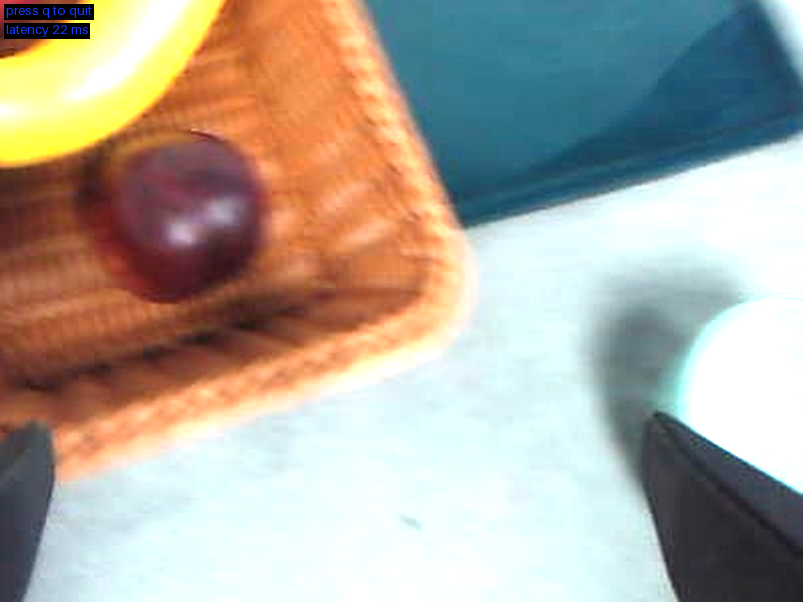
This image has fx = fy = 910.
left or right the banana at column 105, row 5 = Left.
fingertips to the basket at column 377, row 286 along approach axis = 207 mm.
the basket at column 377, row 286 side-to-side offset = Right: 9 mm.
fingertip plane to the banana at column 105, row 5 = 236 mm.
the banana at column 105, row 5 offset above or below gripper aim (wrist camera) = Up: 29 mm.
